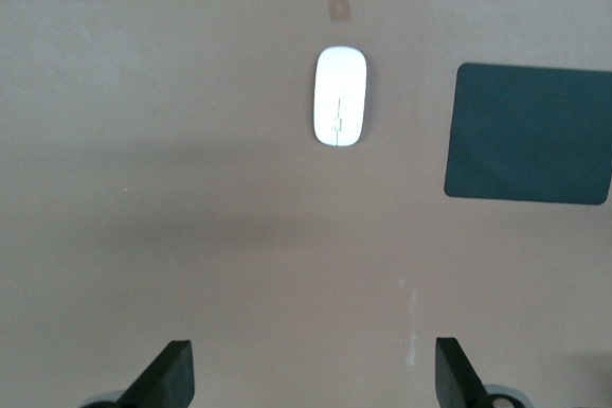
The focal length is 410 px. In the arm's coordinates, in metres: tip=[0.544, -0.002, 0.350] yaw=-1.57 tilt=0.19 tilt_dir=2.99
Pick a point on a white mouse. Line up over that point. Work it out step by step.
White mouse: at (342, 65)
Spot straight below the gripper: (341, 163)
Error right in the image ≈ 0.004 m
Error up in the image ≈ 0.117 m
Image right, in the arm's axes = (cos(yaw), sin(yaw)) = (cos(-1.57), sin(-1.57)) = (0.001, -1.000)
Image up, in the arm's axes = (-sin(yaw), cos(yaw)) = (1.000, 0.001)
Move = error right × image right + error up × image up = 0.004 × (0.001, -1.000) + 0.117 × (1.000, 0.001) = (0.117, -0.004) m
Target = tip + move = (0.544, -0.002) + (0.117, -0.004) = (0.661, -0.006) m
Distance to move = √(0.117² + (-0.004)²) = 0.117 m
Lined up to begin with (within 0.02 m)? 0.117 ≥ 0.02, so no
